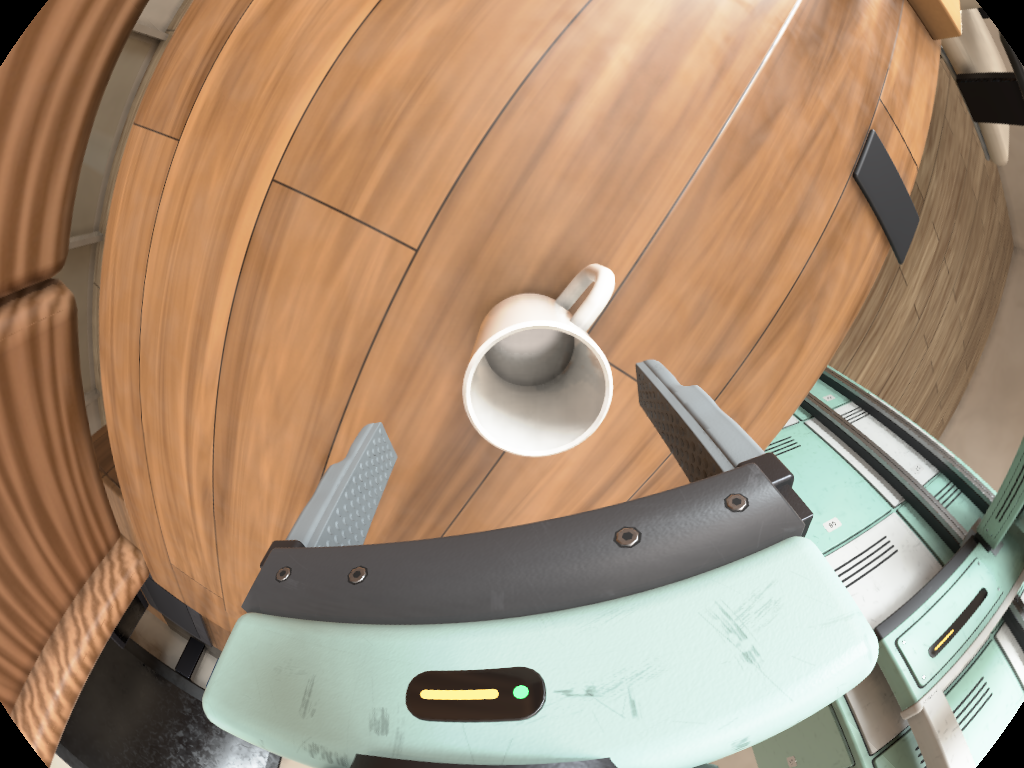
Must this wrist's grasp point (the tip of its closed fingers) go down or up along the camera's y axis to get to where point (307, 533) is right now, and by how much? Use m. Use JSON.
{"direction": "down", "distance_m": 0.032}

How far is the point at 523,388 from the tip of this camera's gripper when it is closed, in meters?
0.125

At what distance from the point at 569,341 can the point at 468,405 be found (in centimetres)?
10.9

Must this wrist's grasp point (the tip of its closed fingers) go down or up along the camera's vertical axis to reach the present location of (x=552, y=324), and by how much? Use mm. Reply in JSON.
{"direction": "up", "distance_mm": 41}

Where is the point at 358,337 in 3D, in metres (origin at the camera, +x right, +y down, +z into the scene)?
(-0.121, -0.037, 0.267)

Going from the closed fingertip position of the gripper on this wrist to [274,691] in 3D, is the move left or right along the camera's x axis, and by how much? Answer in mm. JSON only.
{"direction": "left", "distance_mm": 37}

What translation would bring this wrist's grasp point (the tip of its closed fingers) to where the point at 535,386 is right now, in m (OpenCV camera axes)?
(0.019, -0.011, 0.127)

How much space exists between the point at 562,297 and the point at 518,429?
0.091 metres

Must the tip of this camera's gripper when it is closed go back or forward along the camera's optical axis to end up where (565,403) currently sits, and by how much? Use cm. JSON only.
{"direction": "forward", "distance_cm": 8.7}

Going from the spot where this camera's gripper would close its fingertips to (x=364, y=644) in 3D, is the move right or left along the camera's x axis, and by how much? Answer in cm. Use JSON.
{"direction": "left", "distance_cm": 2.2}

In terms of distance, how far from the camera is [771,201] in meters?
0.221

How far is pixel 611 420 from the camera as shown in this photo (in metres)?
0.302

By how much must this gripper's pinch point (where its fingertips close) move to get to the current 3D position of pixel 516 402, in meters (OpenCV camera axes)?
(0.004, 0.000, 0.102)

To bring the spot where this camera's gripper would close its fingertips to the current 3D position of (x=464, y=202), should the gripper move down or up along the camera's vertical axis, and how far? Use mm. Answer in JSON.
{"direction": "up", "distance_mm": 138}

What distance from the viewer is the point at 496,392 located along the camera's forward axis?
25.0 cm

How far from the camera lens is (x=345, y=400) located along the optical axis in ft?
0.951

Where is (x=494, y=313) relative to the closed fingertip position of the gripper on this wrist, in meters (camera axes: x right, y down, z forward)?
(-0.010, -0.058, 0.077)

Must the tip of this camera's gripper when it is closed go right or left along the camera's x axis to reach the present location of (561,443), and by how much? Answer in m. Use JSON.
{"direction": "right", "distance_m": 0.030}

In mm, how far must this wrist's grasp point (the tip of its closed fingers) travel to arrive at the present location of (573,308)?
137

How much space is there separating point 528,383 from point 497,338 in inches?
4.26
